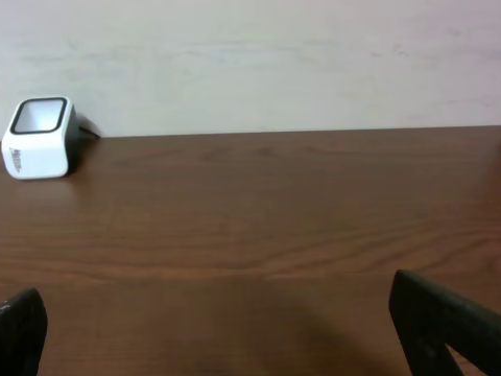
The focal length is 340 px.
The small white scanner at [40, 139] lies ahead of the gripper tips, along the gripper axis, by thirty-eight centimetres.
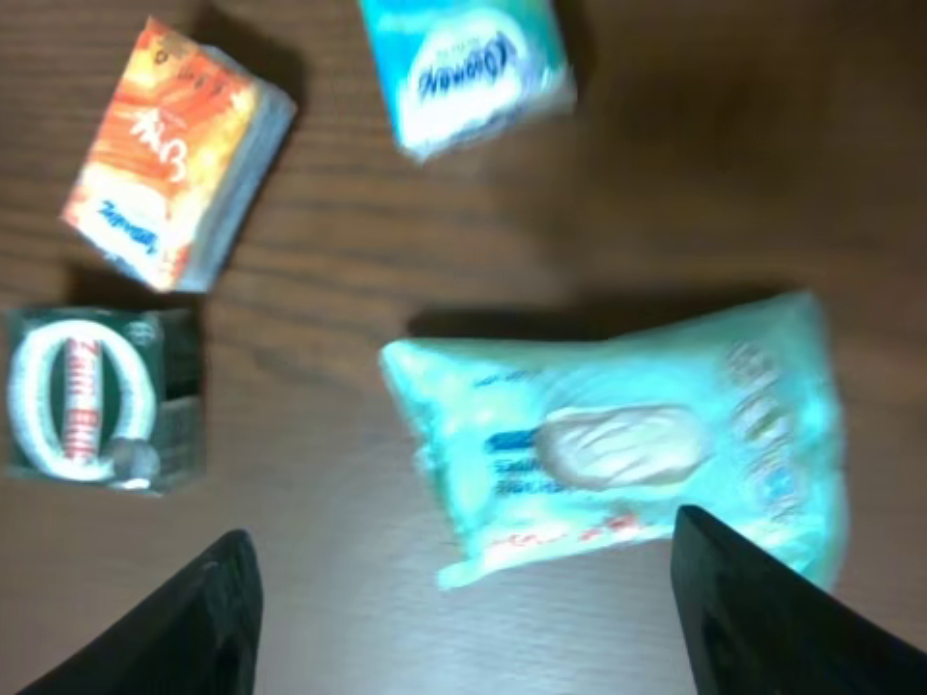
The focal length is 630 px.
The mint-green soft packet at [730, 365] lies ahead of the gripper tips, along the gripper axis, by eight centimetres.
